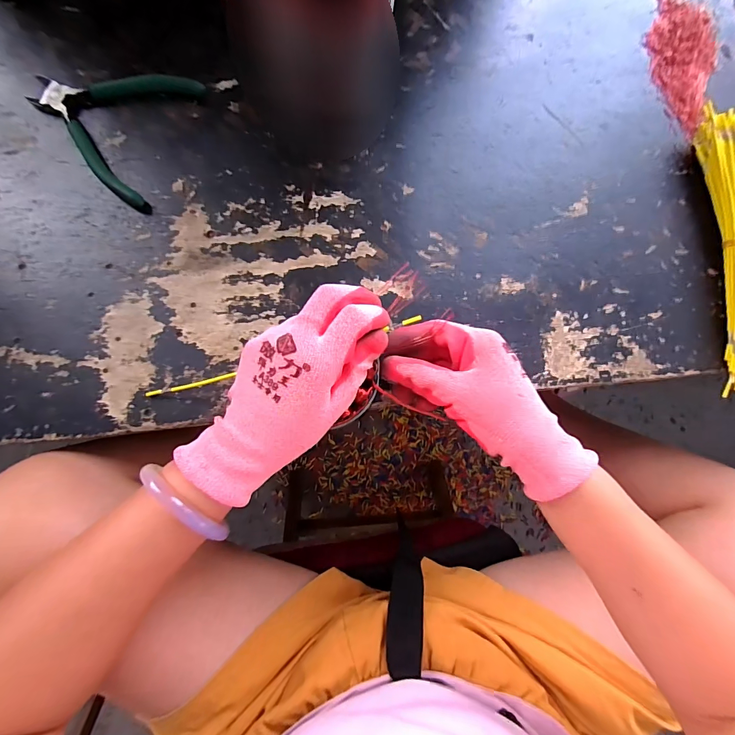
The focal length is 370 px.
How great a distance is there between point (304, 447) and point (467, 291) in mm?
198

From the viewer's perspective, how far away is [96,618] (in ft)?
0.695

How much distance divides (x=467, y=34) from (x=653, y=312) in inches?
12.68

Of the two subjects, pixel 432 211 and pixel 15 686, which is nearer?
pixel 15 686

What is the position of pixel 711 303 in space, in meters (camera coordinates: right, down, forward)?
(0.310, -0.058, 0.337)

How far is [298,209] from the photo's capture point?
34.0cm

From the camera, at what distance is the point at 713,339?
333 millimetres

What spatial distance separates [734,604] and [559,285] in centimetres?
24.8

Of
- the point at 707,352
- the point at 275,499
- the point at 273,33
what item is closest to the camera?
the point at 273,33

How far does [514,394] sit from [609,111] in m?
0.324

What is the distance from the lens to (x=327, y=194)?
34.3cm

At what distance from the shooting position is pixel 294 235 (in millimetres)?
336

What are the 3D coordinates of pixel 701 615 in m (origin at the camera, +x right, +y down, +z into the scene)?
(0.199, 0.148, 0.223)

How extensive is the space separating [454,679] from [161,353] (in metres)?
0.367

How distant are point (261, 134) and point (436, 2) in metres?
0.227

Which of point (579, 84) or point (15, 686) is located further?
point (579, 84)

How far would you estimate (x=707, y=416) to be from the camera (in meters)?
0.874

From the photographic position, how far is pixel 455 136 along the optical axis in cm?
35.3

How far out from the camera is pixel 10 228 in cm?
32.3

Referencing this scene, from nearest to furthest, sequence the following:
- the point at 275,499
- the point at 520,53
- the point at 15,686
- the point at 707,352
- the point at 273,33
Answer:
the point at 15,686
the point at 273,33
the point at 707,352
the point at 520,53
the point at 275,499

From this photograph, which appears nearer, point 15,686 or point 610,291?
point 15,686

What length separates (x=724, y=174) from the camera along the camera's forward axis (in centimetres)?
32.9

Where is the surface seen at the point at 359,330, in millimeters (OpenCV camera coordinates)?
(-5, -23, 231)
